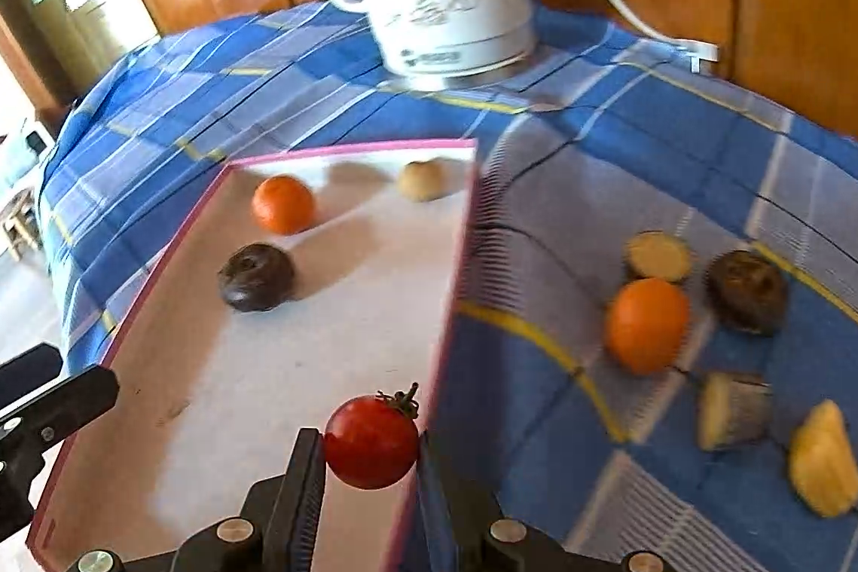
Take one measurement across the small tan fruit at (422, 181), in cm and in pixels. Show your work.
Actual size ~ 3.0 cm
Endpoints: (397, 181), (447, 181)
Apparent size = 447 - 397 = 50 px
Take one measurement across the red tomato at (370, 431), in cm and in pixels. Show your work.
Actual size ~ 2.6 cm
Endpoints: (369, 395), (373, 490)
Apparent size = sqrt((373 - 369)**2 + (490 - 395)**2) = 95 px
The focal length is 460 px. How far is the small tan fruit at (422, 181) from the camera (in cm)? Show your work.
Depth = focal length * actual size / apparent size = 460 * 3.0 / 50 = 27.6 cm
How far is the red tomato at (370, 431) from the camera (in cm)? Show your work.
Depth = focal length * actual size / apparent size = 460 * 2.6 / 95 = 12.6 cm
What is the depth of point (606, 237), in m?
0.232
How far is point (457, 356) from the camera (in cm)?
19.9
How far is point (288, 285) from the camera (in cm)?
25.3
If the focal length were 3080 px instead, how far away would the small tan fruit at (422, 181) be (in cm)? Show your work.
Depth = focal length * actual size / apparent size = 3080 * 3.0 / 50 = 184.8 cm
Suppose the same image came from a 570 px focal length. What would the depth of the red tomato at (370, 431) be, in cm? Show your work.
Depth = focal length * actual size / apparent size = 570 * 2.6 / 95 = 15.6 cm
